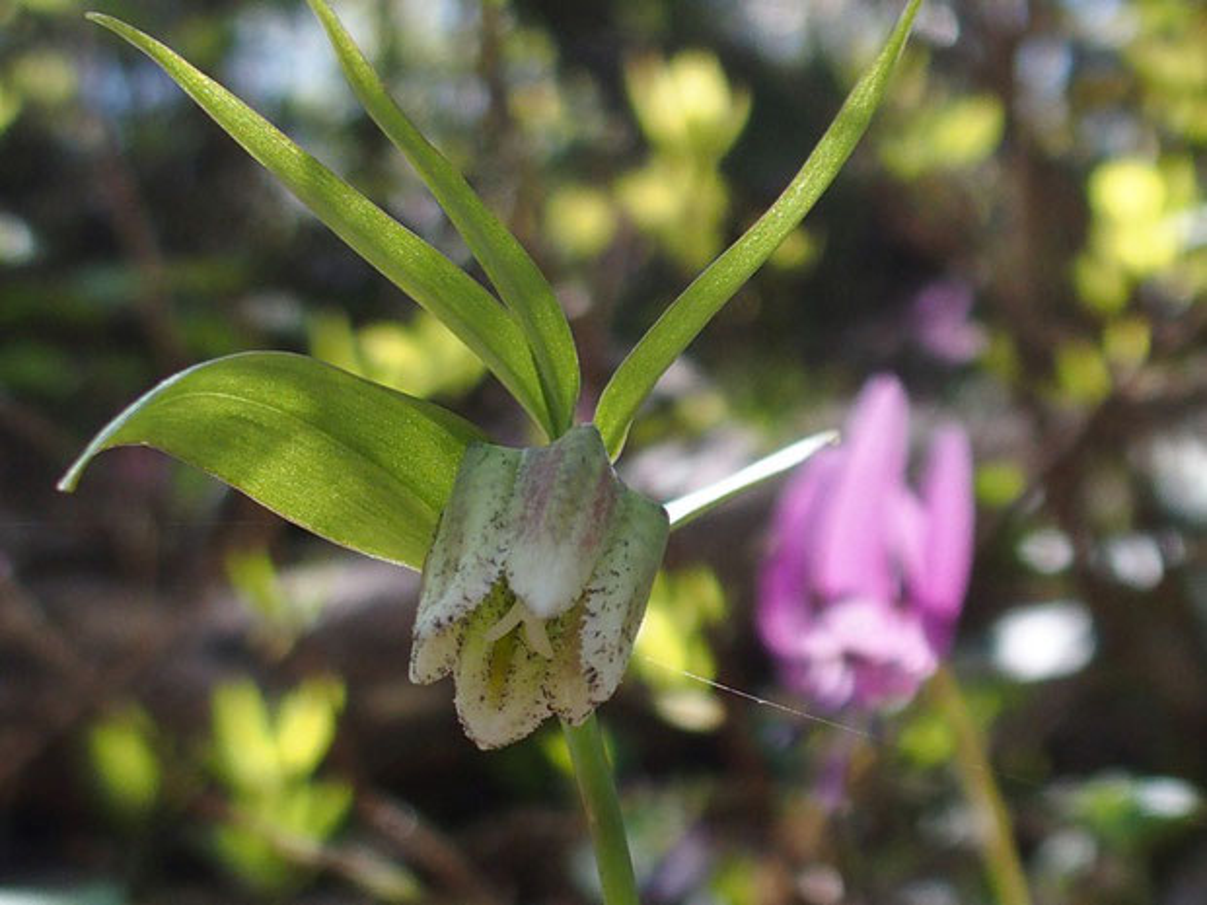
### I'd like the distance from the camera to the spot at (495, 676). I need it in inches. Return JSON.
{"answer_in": 7}

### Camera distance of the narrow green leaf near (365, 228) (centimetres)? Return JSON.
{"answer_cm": 17}

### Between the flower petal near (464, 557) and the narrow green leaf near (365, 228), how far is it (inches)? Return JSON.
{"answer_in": 1}

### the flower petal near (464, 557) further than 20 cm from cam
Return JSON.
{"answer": false}

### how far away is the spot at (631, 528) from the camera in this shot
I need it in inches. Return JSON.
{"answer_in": 7}

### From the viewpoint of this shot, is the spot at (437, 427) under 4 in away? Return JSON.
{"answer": false}

